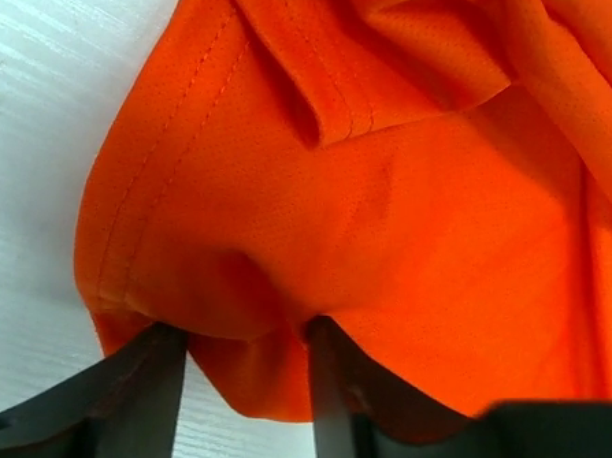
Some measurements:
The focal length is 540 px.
[request] Could you estimate how far point column 3, row 134 is from the camera? No need to be exact.
[reply] Roughly 11 cm
[request] Find the depth of point column 553, row 264. No need to be exact.
[reply] Roughly 19 cm
[request] In this picture, how far from the camera is point column 99, row 205? No need to be exact.
[reply] Roughly 12 cm
[request] Distance, point column 3, row 134 to point column 21, row 209? No need to be exact.
[reply] Roughly 2 cm
[request] Please tell me whether point column 86, row 189 or point column 219, row 442 is farther from the camera.
[reply] Point column 219, row 442
[request] Of the two, point column 21, row 209 and point column 434, row 300, which one is farther back?
[reply] Point column 434, row 300
[request] how far between point column 219, row 442 and point column 553, row 264
No need to be exact.
[reply] Roughly 13 cm
